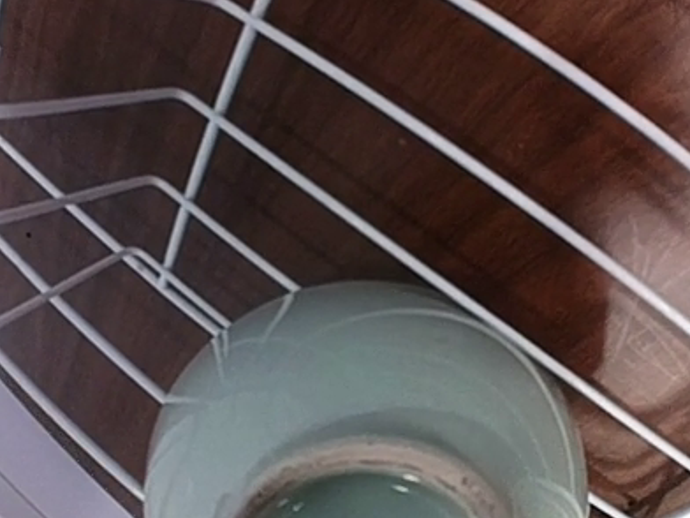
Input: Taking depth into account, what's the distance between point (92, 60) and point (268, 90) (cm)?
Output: around 8.1cm
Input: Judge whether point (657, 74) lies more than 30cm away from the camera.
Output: no
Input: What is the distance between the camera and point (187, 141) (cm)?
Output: around 19.7cm
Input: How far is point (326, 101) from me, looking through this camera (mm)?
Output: around 165mm
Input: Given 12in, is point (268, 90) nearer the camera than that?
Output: yes
